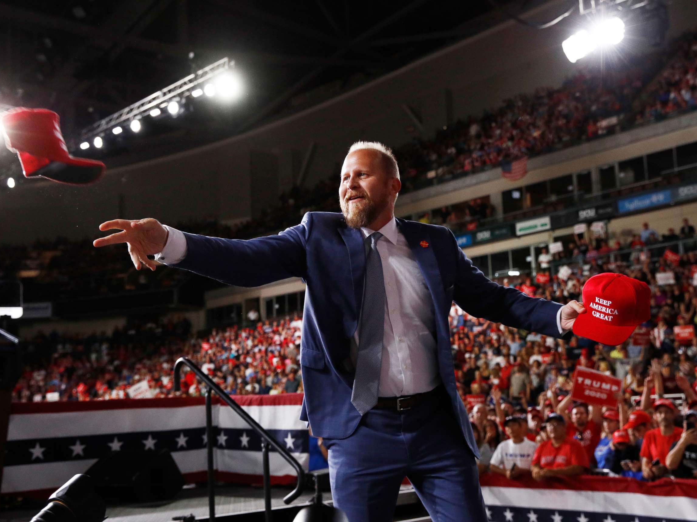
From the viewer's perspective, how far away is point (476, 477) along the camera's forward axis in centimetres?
208

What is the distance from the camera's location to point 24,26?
2000 centimetres

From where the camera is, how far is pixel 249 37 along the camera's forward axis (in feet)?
81.6

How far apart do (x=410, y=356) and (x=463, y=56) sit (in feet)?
74.8

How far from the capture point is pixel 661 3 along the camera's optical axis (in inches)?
527

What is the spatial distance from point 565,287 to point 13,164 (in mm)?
17347

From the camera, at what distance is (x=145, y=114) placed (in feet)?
52.9

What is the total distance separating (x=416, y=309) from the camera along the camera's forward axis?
7.22ft

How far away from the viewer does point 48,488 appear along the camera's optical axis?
581cm

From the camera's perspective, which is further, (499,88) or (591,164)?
(499,88)

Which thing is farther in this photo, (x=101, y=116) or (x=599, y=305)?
(x=101, y=116)

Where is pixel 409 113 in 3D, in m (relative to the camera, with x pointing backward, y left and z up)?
(-25.08, -2.32, 5.59)

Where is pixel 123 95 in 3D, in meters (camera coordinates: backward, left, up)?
(-25.40, 8.57, 6.32)

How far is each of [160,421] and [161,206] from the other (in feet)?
79.6

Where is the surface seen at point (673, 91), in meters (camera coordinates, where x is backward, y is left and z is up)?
(-16.96, -8.35, 4.34)

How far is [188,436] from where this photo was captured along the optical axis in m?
6.63

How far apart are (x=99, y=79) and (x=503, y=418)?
2002cm

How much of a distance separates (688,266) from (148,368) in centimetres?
1731

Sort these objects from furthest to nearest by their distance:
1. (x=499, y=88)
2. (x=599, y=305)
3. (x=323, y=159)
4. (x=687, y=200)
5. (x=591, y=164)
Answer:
1. (x=323, y=159)
2. (x=499, y=88)
3. (x=591, y=164)
4. (x=687, y=200)
5. (x=599, y=305)

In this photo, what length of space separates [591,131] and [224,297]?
606 inches

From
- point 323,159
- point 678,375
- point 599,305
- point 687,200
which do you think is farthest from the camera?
point 323,159

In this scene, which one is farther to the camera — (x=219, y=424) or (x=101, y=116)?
(x=101, y=116)

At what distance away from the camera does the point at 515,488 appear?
206 inches
